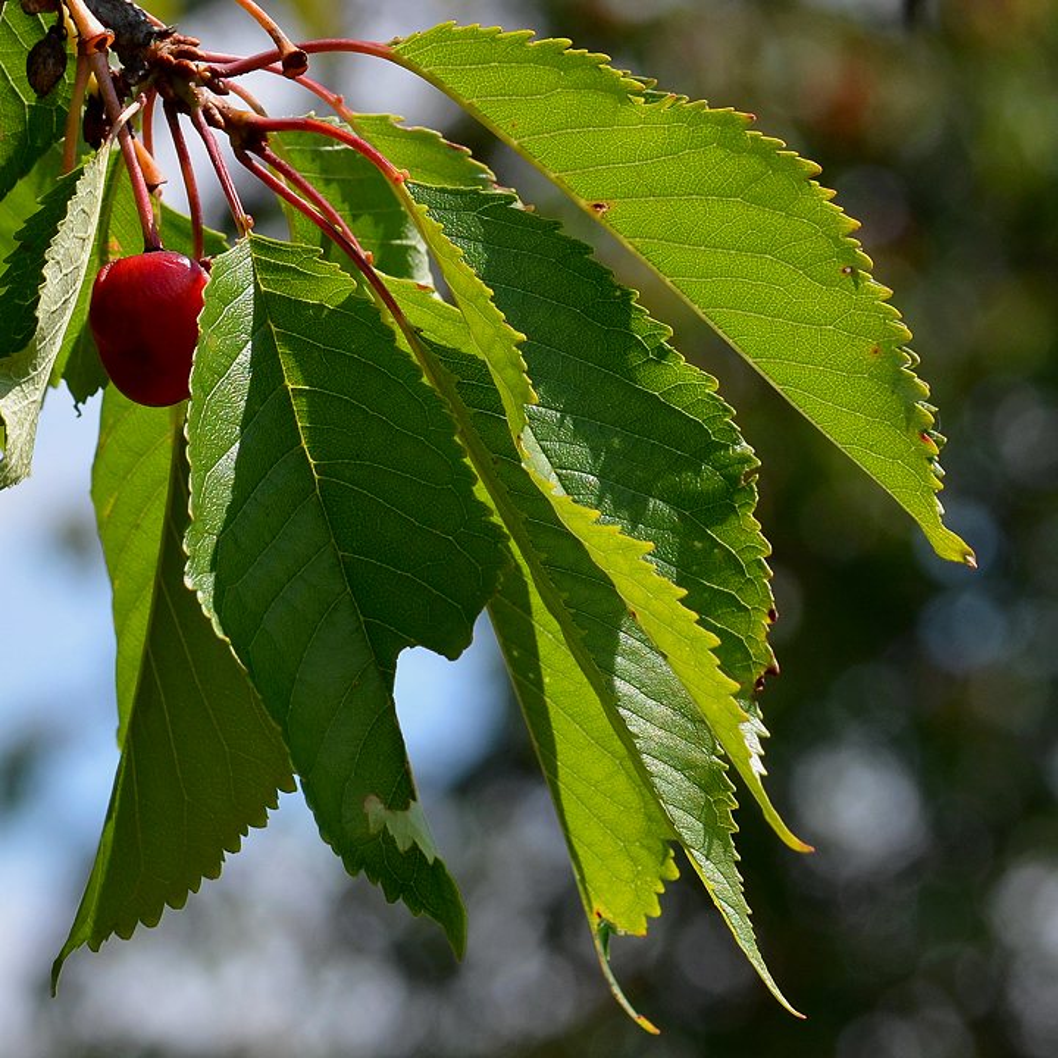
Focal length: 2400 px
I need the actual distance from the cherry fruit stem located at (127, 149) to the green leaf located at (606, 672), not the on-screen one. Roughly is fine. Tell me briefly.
Around 9 cm.
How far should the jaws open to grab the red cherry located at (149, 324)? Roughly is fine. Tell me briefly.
About 2 cm.
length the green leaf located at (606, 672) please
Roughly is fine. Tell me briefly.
10 cm or so.
